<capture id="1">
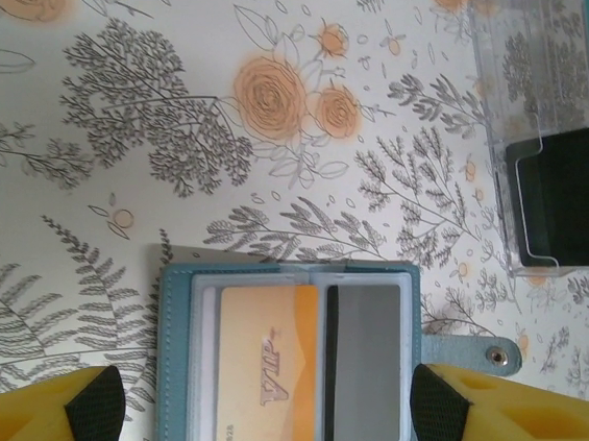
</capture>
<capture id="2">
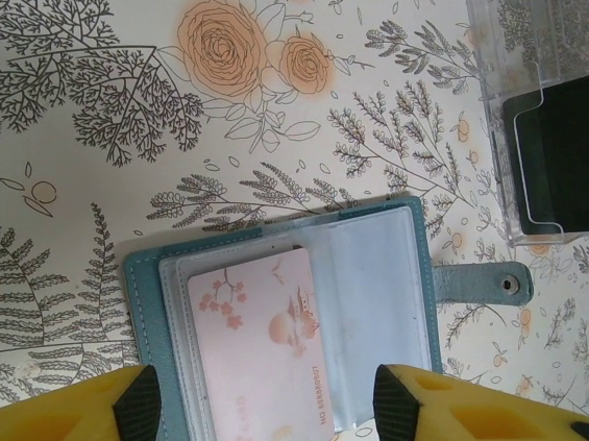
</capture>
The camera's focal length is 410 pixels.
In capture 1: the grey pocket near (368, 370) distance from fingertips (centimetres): 13.1
